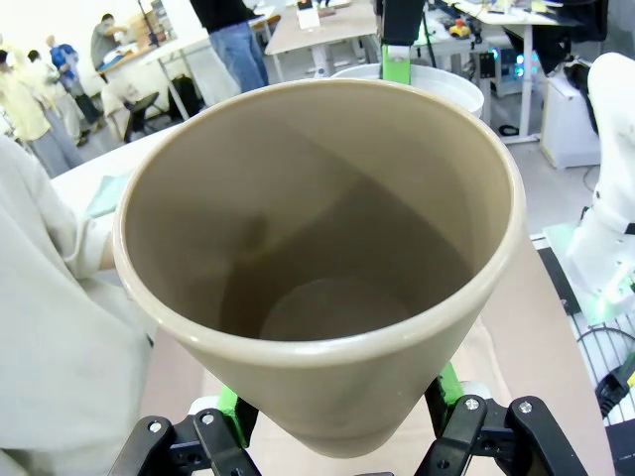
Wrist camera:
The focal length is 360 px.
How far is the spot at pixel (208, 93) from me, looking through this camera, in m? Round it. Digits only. 3.38
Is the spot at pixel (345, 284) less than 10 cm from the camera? nope
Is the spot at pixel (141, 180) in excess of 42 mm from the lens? yep
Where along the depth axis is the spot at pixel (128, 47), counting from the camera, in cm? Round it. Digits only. 336
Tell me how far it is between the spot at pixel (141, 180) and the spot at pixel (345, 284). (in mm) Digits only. 102
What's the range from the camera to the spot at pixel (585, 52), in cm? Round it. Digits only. 172
